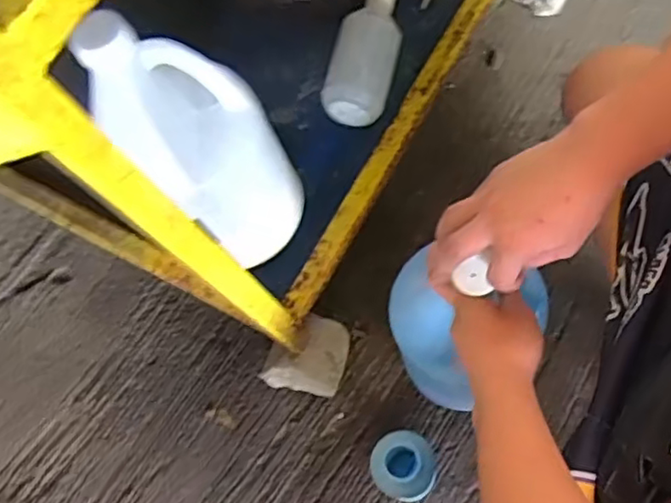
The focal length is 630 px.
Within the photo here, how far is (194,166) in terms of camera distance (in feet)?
1.94

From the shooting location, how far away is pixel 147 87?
530mm

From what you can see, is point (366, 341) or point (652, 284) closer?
point (652, 284)

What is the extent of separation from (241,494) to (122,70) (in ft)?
1.55

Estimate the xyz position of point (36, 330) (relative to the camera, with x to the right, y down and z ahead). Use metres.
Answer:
(-0.367, 0.103, 0.862)

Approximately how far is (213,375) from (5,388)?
252 mm

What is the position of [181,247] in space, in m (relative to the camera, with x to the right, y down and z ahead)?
(-0.101, -0.001, 0.456)

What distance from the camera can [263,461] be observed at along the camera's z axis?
748mm

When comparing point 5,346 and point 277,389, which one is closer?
point 277,389

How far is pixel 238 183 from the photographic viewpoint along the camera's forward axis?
662mm

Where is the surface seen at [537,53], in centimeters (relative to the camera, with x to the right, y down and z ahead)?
(29.6, -28.7, 90.6)

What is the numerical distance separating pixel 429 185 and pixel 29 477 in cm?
59.5

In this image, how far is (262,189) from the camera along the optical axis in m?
0.69

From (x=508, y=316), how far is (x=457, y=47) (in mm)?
409

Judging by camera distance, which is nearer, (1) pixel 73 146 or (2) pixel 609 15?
(1) pixel 73 146

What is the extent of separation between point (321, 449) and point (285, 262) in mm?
224

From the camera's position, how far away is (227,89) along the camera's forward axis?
57.1cm

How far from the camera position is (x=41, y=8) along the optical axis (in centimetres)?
30.2

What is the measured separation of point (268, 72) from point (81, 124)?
514mm

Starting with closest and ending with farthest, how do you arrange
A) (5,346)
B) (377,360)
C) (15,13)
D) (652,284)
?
(15,13), (652,284), (377,360), (5,346)

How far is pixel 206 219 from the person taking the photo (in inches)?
24.46

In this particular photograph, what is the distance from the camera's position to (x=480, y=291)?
1.572ft

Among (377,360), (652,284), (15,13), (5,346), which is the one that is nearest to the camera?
(15,13)
